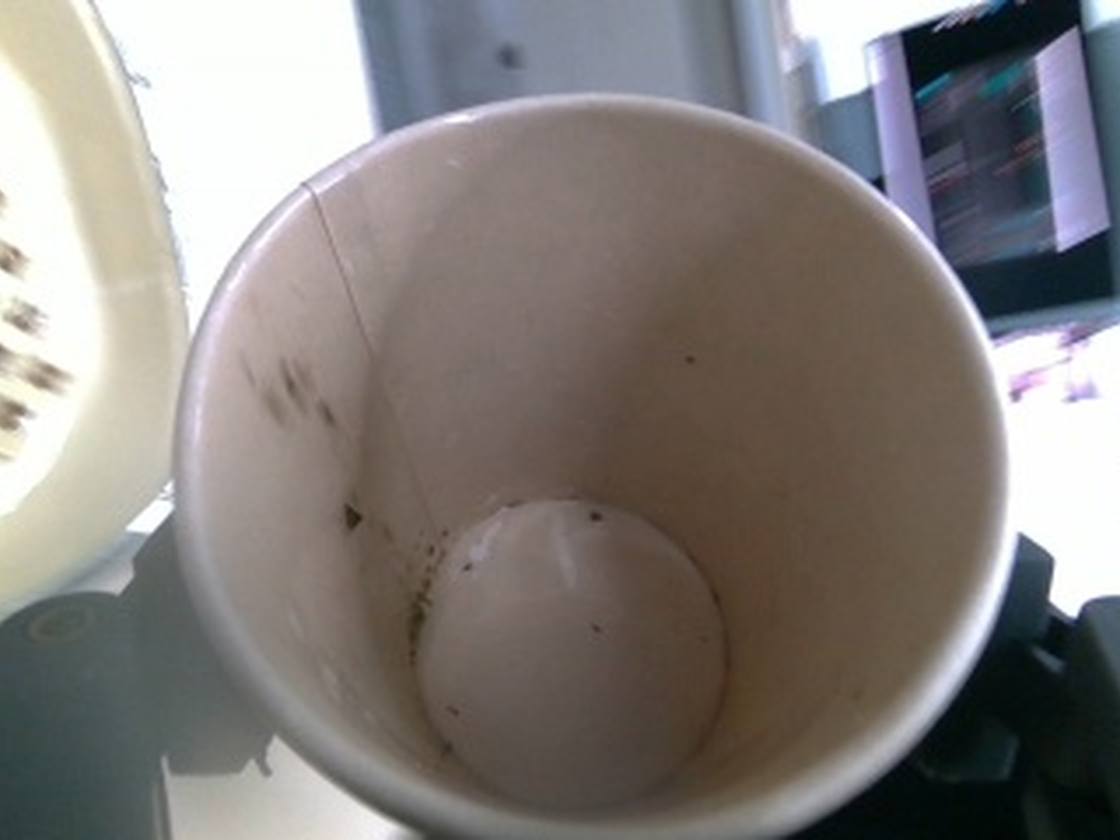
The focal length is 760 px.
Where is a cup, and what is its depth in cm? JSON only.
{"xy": [680, 323], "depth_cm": 10.7}
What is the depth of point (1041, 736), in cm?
6.9
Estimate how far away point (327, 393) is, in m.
0.095
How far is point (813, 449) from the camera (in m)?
0.094
